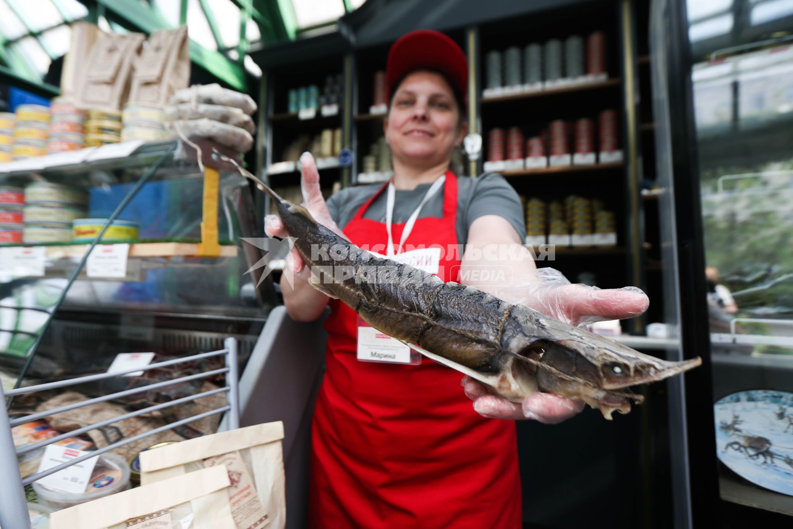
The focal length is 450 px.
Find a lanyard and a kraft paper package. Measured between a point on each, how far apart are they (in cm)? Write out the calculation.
Lanyard: pixel (411, 217), depth ≈ 84.5 cm
Kraft paper package: pixel (109, 71), depth ≈ 92.5 cm
Gap across the image ≈ 69.6 cm
Depth gap = 92.5 - 84.5 = 8.0 cm
Total distance = √(gap across the image² + depth gap²) = √(69.6² + 8.0²) = 70.1 cm
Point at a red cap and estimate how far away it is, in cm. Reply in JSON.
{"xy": [426, 58], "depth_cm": 94.0}
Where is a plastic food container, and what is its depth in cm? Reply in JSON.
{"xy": [96, 487], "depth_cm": 58.0}
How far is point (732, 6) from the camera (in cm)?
95.0
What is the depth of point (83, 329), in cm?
86.2
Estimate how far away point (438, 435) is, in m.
0.768
